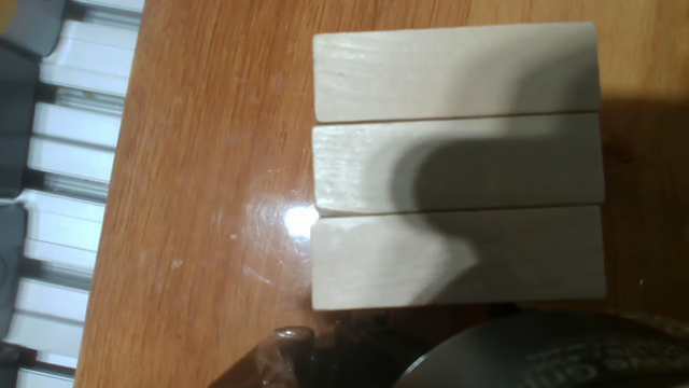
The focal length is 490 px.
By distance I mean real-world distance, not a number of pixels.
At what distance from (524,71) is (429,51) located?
0.025m

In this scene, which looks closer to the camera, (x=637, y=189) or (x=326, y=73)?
(x=326, y=73)

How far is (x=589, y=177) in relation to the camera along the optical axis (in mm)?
125

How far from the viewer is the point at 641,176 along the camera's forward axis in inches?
9.54

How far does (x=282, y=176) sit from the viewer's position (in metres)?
0.246

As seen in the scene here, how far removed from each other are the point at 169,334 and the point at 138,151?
0.094 meters

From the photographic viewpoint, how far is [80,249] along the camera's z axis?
25.0 centimetres

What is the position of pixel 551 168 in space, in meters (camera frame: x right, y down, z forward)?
(0.051, -0.007, 0.126)

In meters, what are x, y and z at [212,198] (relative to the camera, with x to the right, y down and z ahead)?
(-0.070, 0.001, 0.247)

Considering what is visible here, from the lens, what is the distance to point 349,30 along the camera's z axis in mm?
249

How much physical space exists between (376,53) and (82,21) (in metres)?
0.199

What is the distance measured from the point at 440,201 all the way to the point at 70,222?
0.208m

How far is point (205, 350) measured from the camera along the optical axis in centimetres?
24.4

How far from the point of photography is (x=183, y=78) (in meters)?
0.250

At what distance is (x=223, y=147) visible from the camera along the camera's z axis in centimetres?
24.8

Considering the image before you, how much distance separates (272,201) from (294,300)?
0.051 m

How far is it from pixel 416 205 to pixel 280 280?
0.135 metres

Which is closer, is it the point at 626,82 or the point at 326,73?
the point at 326,73

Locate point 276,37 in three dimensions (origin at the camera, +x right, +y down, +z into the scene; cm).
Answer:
(-3.9, -8.2, 25.0)

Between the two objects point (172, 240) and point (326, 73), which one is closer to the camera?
point (326, 73)

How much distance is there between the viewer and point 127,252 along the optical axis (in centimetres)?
24.7
